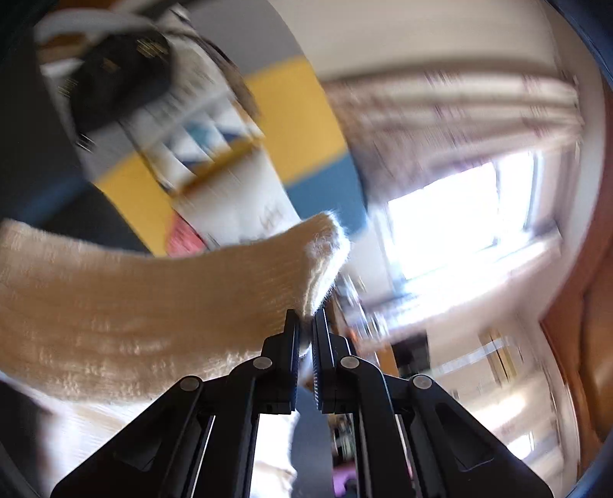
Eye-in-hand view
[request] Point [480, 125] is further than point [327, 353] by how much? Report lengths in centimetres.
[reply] about 65.0 cm
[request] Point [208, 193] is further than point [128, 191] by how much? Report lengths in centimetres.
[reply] about 18.2 cm
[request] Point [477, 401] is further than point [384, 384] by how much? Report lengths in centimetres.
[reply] about 195.6 cm
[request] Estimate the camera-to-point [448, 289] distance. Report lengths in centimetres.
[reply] about 151.5 cm
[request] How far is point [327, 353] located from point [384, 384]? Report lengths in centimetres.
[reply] about 2.8 cm
